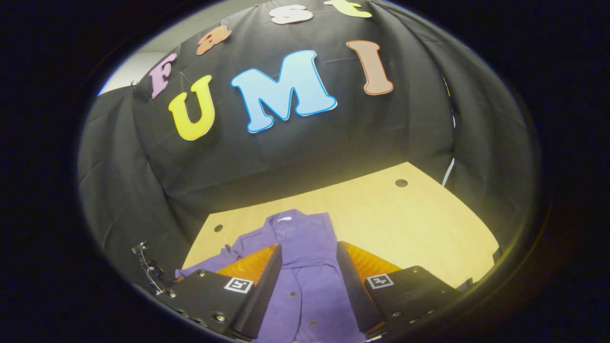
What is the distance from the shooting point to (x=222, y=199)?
0.708m

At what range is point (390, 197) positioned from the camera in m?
0.494

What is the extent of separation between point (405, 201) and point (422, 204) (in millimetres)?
69

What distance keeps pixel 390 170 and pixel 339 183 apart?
25.8 cm

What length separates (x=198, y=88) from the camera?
1.478ft

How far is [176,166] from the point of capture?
608mm

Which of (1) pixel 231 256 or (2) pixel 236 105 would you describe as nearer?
(1) pixel 231 256

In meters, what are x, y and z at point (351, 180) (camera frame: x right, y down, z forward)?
(0.211, 0.028, 0.678)

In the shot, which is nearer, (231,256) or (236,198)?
(231,256)

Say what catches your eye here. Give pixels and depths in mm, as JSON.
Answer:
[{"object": "garment", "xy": [300, 238], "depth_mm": 450}]

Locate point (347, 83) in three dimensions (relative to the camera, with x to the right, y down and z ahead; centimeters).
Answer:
(15.9, -40.0, 47.2)

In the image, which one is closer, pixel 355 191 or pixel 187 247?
pixel 355 191

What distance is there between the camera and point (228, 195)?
69.2 cm

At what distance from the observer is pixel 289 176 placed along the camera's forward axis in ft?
2.144

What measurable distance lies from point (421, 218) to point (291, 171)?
532 millimetres

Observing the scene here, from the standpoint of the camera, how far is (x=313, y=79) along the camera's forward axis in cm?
45.4

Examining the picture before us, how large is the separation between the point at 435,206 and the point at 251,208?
0.771 m

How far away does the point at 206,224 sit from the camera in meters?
0.643
